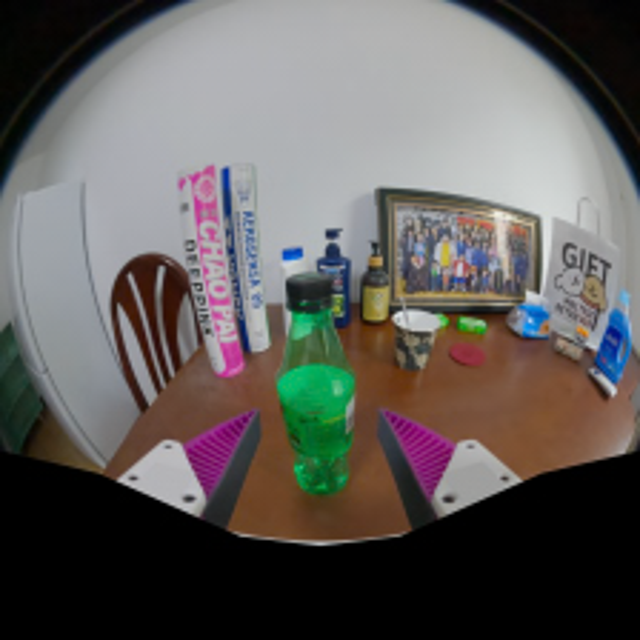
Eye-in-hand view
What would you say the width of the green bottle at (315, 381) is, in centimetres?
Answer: 5.4 cm
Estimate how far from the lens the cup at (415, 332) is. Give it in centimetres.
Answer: 41.0 cm
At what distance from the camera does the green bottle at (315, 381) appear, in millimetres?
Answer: 168 mm
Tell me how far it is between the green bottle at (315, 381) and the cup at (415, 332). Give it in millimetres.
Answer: 295 mm
